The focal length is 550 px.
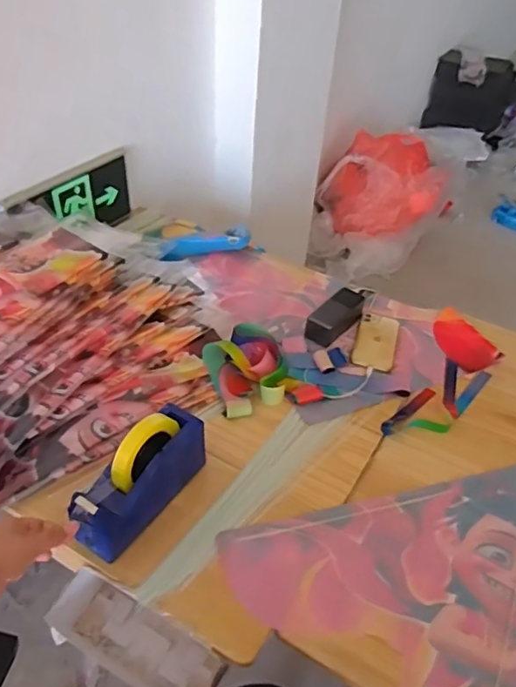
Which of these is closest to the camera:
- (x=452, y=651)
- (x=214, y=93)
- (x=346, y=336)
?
(x=452, y=651)

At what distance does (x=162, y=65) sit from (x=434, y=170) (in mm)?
1247

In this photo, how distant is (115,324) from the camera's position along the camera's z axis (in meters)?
0.923

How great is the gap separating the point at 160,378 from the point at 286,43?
3.209 feet

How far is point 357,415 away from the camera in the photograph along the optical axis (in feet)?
2.970

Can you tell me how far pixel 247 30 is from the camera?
4.387 feet

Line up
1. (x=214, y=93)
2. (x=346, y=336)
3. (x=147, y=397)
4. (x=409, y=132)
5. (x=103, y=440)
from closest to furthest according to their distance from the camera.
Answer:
(x=103, y=440) < (x=147, y=397) < (x=346, y=336) < (x=214, y=93) < (x=409, y=132)

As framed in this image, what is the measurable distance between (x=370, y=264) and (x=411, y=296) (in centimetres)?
19.8

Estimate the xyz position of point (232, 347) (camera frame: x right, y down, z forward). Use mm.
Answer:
(-46, 11, 969)

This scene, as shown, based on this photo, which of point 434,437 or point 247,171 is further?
point 247,171

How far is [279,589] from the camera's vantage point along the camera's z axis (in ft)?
2.191

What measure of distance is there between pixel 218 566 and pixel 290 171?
4.450 ft

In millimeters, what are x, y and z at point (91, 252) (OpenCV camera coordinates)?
(-286, -154, 950)

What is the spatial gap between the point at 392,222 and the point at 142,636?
1.733 m

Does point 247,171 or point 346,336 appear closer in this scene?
point 346,336

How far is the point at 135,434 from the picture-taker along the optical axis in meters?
0.671

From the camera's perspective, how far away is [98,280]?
96.9cm

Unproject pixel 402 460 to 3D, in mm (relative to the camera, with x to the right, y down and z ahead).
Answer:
(223, 183, 842)

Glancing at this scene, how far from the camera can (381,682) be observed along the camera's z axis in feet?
1.981

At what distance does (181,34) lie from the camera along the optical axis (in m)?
1.296

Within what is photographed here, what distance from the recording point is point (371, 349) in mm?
1018

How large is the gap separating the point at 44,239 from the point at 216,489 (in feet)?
1.705

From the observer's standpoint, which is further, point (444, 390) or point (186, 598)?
point (444, 390)
